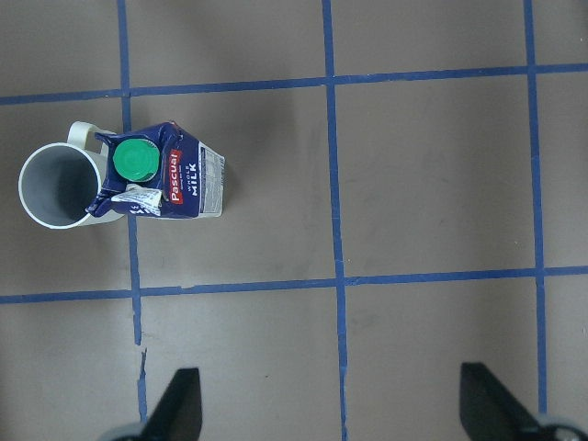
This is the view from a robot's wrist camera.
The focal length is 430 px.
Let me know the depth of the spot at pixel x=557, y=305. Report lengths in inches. 19.9 in
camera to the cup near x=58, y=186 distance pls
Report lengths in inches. 18.4 in
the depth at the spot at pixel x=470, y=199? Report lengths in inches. 19.8 in
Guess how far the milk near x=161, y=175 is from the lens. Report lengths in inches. 12.5 in
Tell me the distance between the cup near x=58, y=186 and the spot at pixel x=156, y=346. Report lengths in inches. 8.5 in
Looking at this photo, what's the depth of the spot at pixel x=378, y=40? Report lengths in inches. 19.6 in
